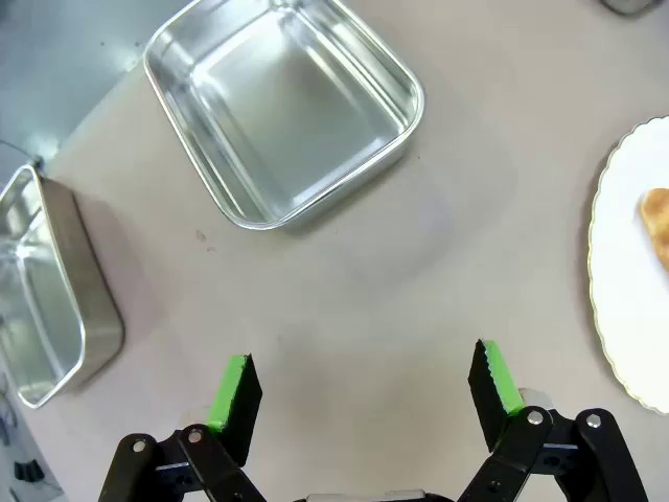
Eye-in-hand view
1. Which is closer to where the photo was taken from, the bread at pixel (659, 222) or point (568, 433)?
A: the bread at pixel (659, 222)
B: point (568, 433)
B
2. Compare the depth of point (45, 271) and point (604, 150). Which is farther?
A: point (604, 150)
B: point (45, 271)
B
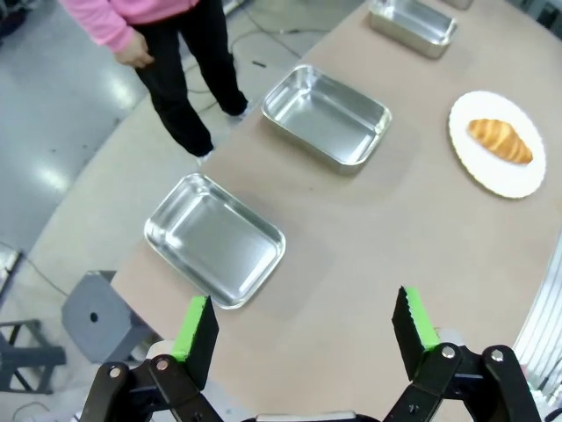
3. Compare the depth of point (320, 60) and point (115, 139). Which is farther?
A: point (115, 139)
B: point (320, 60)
A
